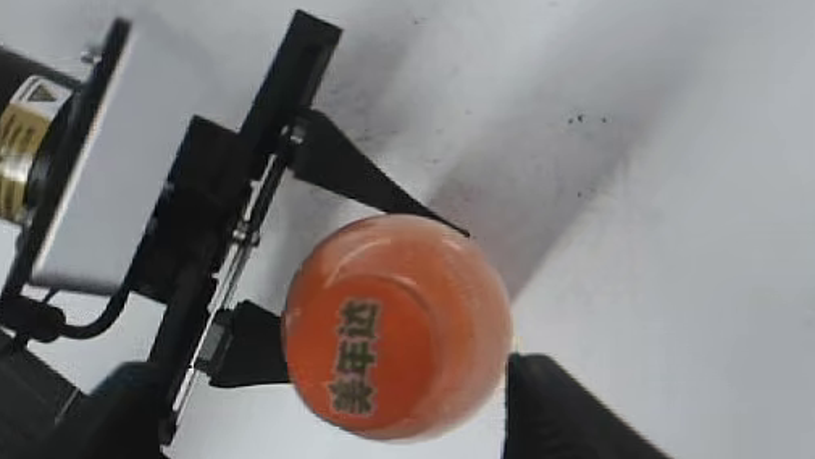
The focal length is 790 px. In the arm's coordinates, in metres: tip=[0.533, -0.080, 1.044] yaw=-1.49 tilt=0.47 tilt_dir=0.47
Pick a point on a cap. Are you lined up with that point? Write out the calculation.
Cap: at (386, 332)
Where the gripper would land: (364, 385)
Offset right in the picture ≈ 0.004 m
Offset up in the picture ≈ 0.010 m
Picture right, in the arm's axes = (cos(yaw), sin(yaw)) = (cos(-1.49), sin(-1.49)) = (0.081, -0.997)
Picture up, in the arm's axes = (-sin(yaw), cos(yaw)) = (0.997, 0.081)
Move = offset right × picture right + offset up × picture up = 0.004 × (0.081, -0.997) + 0.010 × (0.997, 0.081) = (0.010, -0.003) m
New position = tip + move = (0.533, -0.080) + (0.010, -0.003) = (0.543, -0.083) m
Distance to move = √(0.010² + (-0.003)²) = 0.010 m
Lined up (within 0.02 m)? 0.010 < 0.02, so yes
